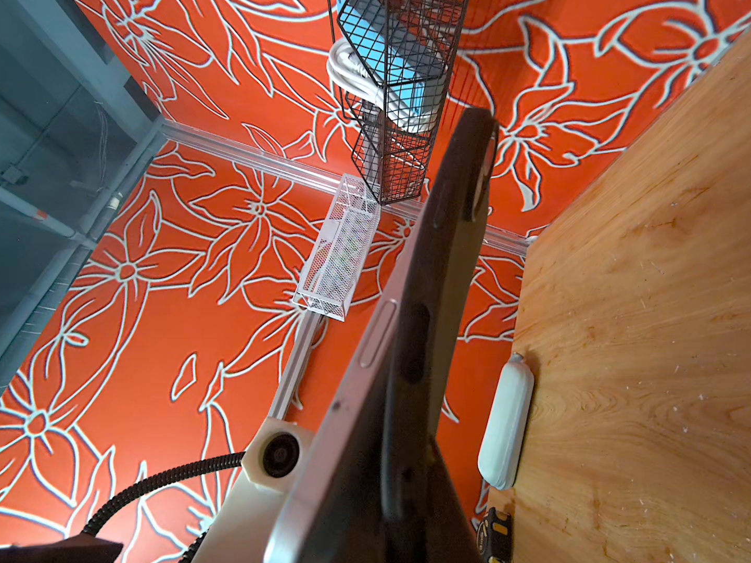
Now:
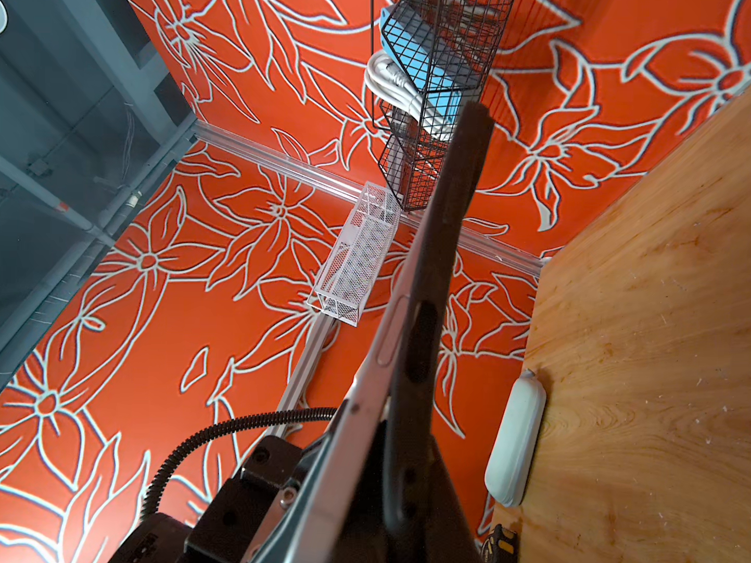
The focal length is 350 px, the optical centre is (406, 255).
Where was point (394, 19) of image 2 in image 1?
[350, 6]
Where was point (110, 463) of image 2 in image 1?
[107, 476]
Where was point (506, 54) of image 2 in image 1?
[474, 34]
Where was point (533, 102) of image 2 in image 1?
[506, 82]
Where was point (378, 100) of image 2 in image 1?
[345, 91]
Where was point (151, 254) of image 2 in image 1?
[129, 264]
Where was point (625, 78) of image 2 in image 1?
[598, 53]
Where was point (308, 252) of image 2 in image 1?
[290, 249]
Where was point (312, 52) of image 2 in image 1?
[272, 43]
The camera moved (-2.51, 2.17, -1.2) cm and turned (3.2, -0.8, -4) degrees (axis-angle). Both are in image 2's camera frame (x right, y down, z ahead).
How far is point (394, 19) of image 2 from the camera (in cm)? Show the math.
Match in image 1: (350, 6)
Lens distortion: small, but non-square pixels can throw off triangulation
Estimated depth ≈ 41.9 cm
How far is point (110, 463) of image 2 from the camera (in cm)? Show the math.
Match in image 1: (107, 476)
Lens distortion: small, but non-square pixels can throw off triangulation
Estimated depth ≈ 63.8 cm
